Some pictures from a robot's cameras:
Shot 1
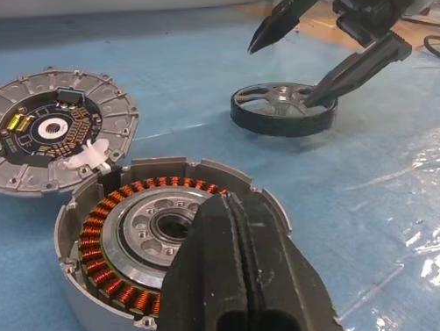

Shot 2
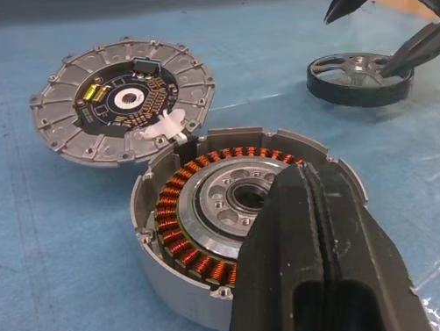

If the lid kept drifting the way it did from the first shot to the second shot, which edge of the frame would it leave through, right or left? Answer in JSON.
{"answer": "right"}
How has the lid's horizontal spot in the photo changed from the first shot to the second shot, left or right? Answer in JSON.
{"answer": "right"}
